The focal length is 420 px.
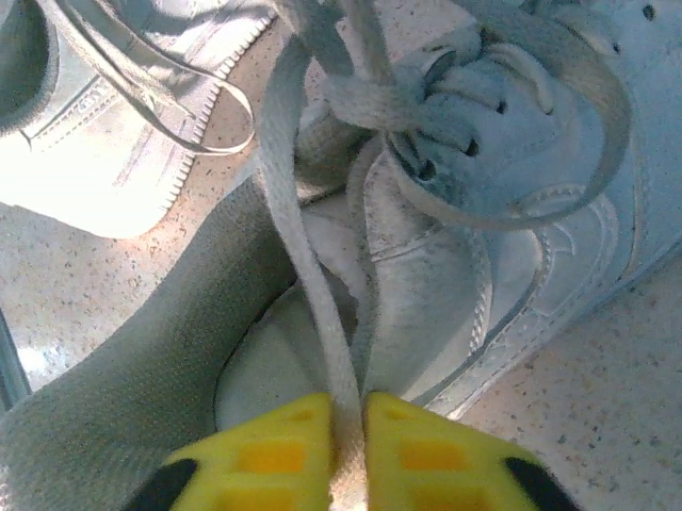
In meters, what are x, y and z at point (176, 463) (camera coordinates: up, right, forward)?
(-0.031, -0.025, 0.063)

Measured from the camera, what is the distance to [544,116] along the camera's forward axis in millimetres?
92

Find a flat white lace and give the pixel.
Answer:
(304, 267)

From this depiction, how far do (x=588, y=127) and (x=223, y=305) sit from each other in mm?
101

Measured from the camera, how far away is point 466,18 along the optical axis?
7.84 inches

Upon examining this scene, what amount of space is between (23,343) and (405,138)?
0.323m

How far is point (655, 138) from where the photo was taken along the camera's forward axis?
0.348 feet

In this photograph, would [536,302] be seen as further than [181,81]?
No

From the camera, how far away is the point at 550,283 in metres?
0.100

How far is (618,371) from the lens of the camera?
0.142m

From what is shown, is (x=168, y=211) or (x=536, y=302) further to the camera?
(x=168, y=211)

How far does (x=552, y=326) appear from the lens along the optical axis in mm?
109

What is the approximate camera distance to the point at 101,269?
0.885 ft

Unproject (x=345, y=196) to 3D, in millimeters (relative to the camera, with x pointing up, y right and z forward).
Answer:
(14, 1, 91)

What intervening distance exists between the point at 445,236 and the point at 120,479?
0.293 ft

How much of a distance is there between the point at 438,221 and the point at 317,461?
0.046 metres

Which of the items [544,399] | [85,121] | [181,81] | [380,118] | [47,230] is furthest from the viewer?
[47,230]

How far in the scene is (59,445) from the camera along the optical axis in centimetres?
8.9
